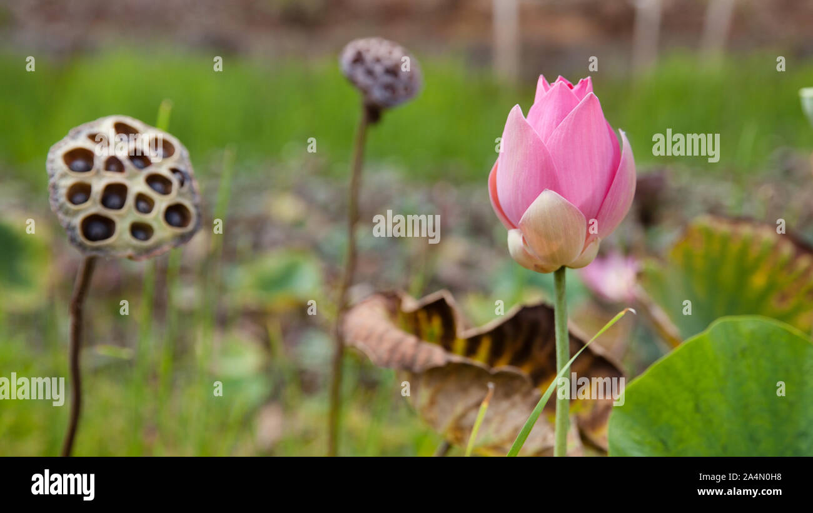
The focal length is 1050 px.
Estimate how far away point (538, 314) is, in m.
0.682
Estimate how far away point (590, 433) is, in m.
0.705
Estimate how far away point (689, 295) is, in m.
0.992
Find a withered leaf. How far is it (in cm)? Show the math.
Pixel: (477, 363)
Opposite edges: (346, 317), (606, 417)
Size in pixels = √((606 − 346)² + (417 − 317)²) = 279 px
Actual size ≈ 17.9 cm
Distance from the camera = focal length × actual size ÷ size in pixels = 1050 × 17.9 ÷ 279 = 67.4 cm
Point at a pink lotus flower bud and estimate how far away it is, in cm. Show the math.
Pixel: (560, 177)
Opposite edges: (552, 271), (570, 83)
Size in pixels = √((570 − 552)² + (271 − 83)²) = 189 px
Actual size ≈ 9.7 cm
Distance from the camera = focal length × actual size ÷ size in pixels = 1050 × 9.7 ÷ 189 = 53.9 cm
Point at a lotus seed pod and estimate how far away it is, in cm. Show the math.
Pixel: (124, 189)
Opposite edges: (50, 149), (198, 227)
Size in pixels = √((198 − 50)² + (227 − 149)²) = 167 px
Actual size ≈ 9.7 cm
Distance from the camera = focal length × actual size ÷ size in pixels = 1050 × 9.7 ÷ 167 = 61.0 cm
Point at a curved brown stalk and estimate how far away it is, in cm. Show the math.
Pixel: (347, 279)
Opposite edges: (328, 455), (364, 106)
Size in pixels = √((364 − 328)² + (455 − 106)²) = 351 px
Actual size ≈ 28.6 cm
Distance from the camera = focal length × actual size ÷ size in pixels = 1050 × 28.6 ÷ 351 = 85.6 cm
